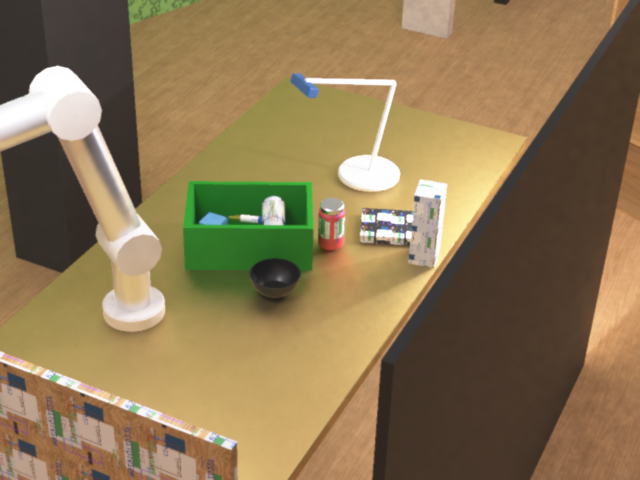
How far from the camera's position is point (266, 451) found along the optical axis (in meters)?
2.311

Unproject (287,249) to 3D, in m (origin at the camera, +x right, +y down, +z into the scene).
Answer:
(-0.076, 0.022, 2.761)

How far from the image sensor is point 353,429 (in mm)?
3424

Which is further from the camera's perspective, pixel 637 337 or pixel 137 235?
pixel 637 337

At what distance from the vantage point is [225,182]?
2.880 m

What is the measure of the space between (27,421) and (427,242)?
106.4 cm

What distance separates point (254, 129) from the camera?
10.936ft

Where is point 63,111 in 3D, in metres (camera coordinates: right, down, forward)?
(-0.481, -0.241, 2.224)

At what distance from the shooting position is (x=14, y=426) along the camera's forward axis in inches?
85.02

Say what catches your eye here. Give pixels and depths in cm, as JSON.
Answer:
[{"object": "bowl", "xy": [275, 277], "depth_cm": 275.6}, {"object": "jar", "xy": [331, 224], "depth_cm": 281.5}]

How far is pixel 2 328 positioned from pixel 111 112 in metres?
1.452

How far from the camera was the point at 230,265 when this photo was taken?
2.783 metres

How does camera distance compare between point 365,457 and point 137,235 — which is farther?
point 365,457

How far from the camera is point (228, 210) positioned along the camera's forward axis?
2.917 m

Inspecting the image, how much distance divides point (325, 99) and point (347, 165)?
40.1 centimetres

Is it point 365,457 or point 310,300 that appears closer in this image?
point 310,300

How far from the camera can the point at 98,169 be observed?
2352mm

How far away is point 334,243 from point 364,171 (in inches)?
13.82
